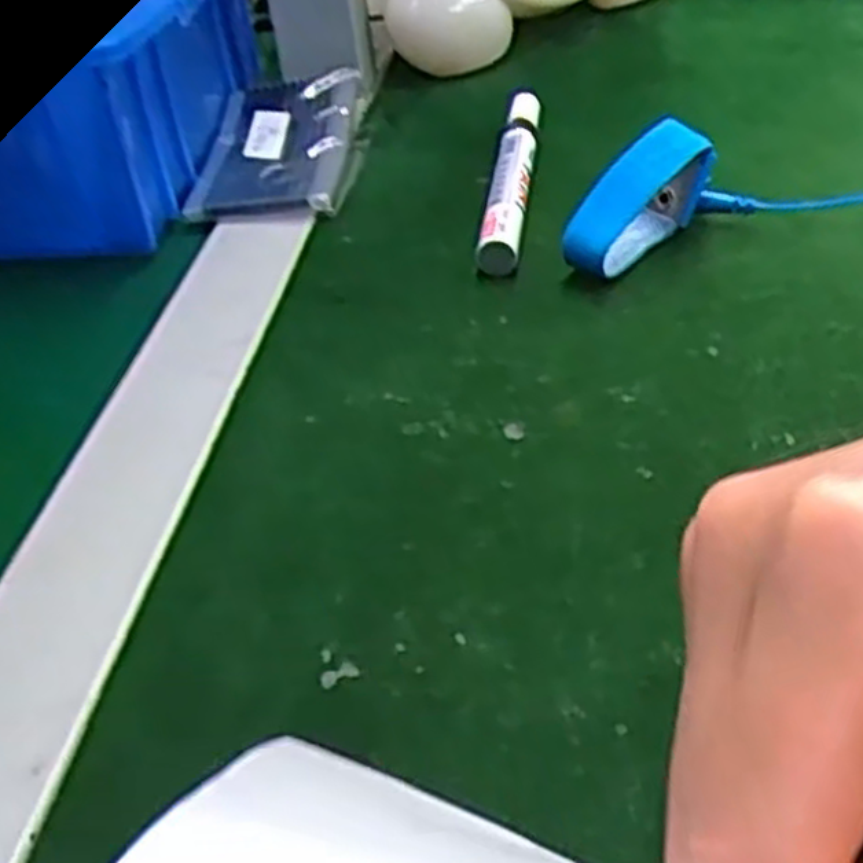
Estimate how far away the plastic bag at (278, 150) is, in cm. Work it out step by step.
Opposite edges: (182, 214), (357, 72)
Real size across the line of sight ~ 9.9 cm
Size in pixels = sqrt((357 - 182)**2 + (214 - 72)**2) = 225 px
Focal length ~ 1060 px
Depth = focal length * real size / size in pixels = 1060 * 9.9 / 225 = 46.6 cm
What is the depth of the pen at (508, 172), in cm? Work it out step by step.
Opposite edges: (524, 89), (492, 278)
Real size across the line of sight ~ 7.9 cm
Size in pixels = sqrt((524 - 492)**2 + (278 - 89)**2) = 192 px
Depth = focal length * real size / size in pixels = 1060 * 7.9 / 192 = 43.6 cm
